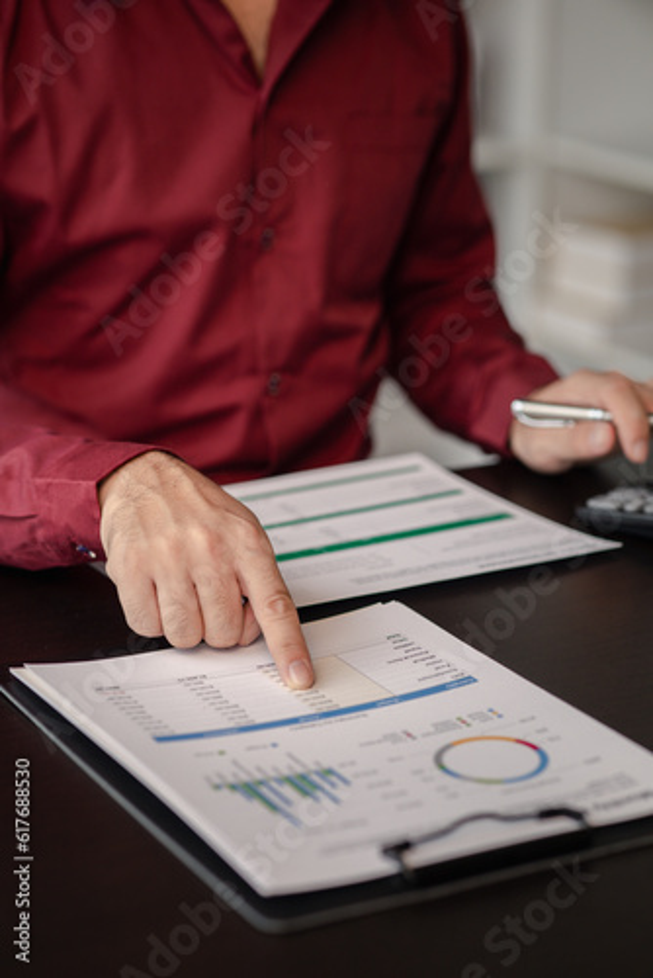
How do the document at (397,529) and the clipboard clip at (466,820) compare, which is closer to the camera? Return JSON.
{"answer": "clipboard clip"}

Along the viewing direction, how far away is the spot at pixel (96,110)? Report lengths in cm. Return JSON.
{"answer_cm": 156.6}

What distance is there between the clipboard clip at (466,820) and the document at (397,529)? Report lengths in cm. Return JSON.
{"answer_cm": 40.0}

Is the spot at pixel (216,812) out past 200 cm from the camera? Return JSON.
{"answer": false}

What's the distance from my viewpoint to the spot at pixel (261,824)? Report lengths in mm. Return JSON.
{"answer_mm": 1053}

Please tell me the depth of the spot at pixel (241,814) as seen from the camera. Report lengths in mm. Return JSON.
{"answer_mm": 1059}

